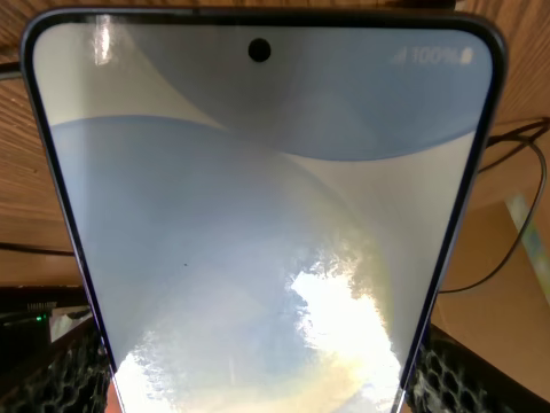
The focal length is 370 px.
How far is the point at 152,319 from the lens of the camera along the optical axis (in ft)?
0.278

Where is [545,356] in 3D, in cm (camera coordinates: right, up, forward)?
(57.6, -31.8, 79.7)

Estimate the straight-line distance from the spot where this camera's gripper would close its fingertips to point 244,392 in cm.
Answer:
1.6

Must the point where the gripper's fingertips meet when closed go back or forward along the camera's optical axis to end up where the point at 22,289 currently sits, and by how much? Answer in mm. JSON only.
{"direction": "forward", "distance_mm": 319}

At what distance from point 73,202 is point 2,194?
16.3 centimetres

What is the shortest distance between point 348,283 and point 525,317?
3.076ft

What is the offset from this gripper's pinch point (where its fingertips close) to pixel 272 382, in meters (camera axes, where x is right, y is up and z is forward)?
(0.002, -0.012, 0.001)

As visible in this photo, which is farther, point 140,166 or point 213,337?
point 213,337

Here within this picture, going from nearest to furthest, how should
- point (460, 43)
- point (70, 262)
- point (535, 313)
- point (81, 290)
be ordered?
point (460, 43)
point (70, 262)
point (81, 290)
point (535, 313)

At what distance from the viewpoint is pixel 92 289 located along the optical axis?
8.0 cm

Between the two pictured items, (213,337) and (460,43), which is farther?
(213,337)

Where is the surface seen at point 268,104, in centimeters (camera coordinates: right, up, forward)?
(-0.1, 1.7, 6.2)

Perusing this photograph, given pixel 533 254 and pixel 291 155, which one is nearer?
pixel 291 155

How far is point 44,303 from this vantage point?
43.5 centimetres

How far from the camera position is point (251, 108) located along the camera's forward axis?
0.204 feet

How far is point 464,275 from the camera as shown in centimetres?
86.0

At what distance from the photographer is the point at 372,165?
68mm

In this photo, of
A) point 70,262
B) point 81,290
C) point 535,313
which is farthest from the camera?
point 535,313

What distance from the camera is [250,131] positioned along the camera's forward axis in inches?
2.53

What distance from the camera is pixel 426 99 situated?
2.45 inches

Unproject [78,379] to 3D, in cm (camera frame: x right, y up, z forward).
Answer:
(-4.1, -3.6, 7.5)

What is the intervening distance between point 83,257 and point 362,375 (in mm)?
71

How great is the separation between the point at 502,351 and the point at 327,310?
92.5 cm

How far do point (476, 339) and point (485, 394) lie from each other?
908 mm

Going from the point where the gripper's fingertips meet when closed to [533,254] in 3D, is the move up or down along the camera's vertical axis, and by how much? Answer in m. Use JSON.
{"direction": "down", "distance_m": 0.071}

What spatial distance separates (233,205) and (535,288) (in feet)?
3.178

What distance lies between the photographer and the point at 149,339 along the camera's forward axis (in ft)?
0.288
